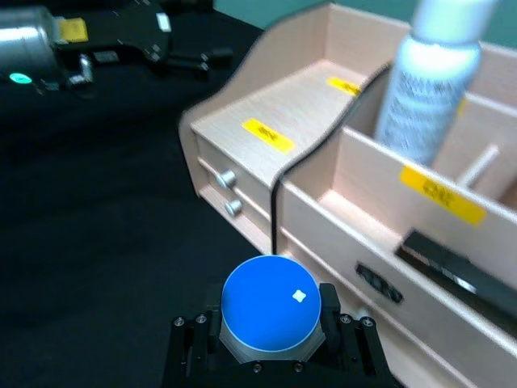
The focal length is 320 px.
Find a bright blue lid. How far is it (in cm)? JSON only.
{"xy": [270, 302], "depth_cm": 15.0}
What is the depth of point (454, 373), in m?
0.17
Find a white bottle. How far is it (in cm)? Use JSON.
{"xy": [437, 62], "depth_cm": 16.5}
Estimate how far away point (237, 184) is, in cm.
26.1
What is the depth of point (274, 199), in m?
0.21
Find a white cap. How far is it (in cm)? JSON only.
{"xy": [453, 22], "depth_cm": 15.3}
